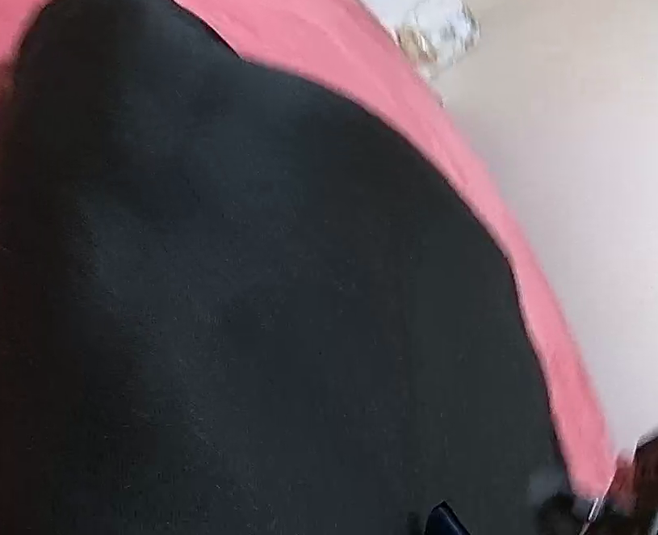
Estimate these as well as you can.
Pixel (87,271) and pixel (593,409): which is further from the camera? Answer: pixel (593,409)
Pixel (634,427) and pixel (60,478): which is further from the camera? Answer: pixel (634,427)
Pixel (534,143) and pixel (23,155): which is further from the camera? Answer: pixel (534,143)
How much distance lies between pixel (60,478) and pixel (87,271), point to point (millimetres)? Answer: 43
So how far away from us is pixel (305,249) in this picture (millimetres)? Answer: 145
